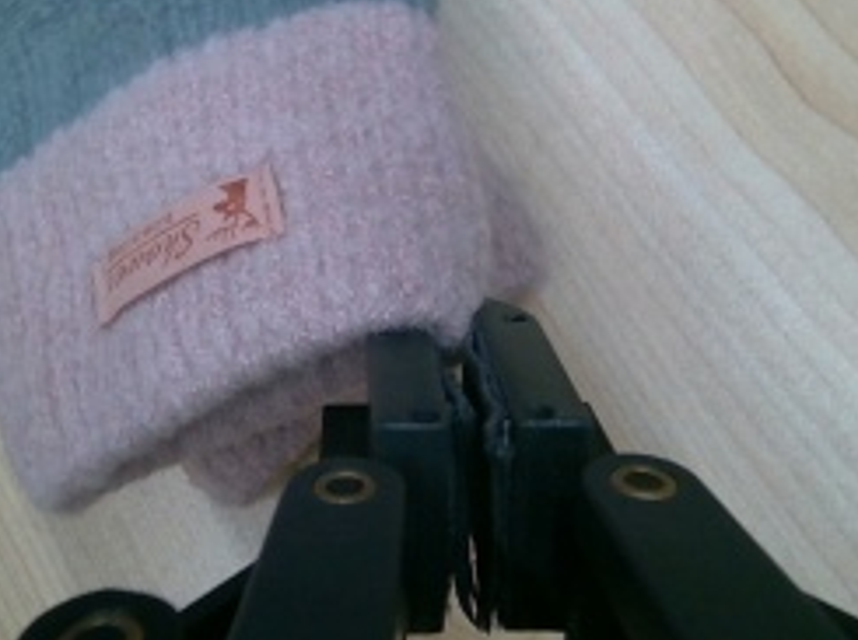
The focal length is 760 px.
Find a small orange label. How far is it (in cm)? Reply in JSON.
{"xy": [225, 218], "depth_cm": 9.7}
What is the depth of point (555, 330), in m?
0.152
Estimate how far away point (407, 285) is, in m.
0.095
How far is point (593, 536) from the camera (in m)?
0.069
